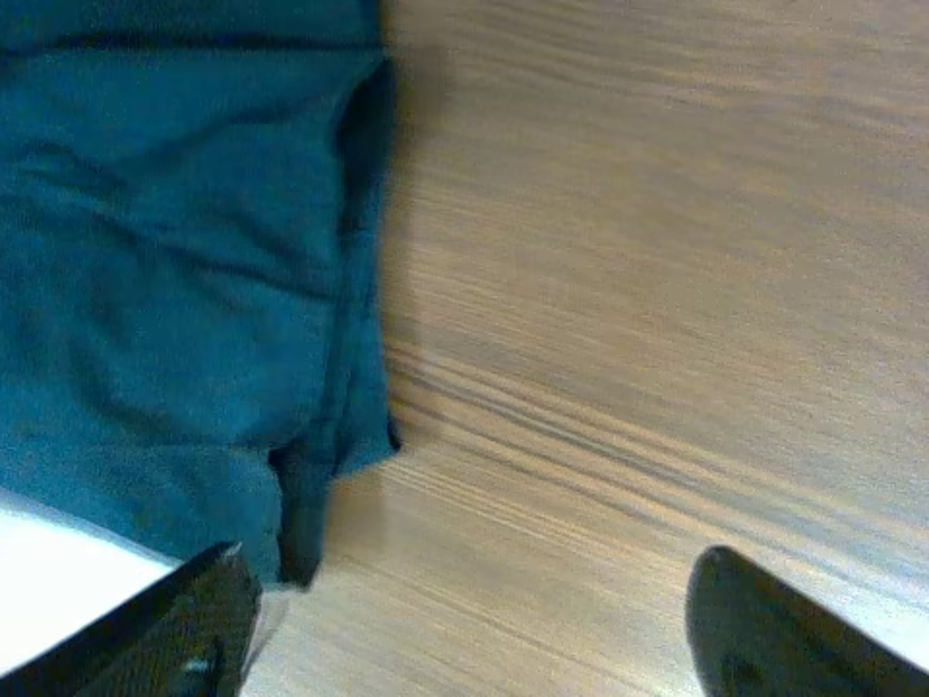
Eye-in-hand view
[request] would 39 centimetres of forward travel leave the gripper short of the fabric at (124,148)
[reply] No.
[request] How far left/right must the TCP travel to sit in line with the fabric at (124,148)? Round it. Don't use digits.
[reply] Nineteen centimetres left.
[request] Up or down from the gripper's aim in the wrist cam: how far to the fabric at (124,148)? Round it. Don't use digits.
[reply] Three centimetres up.
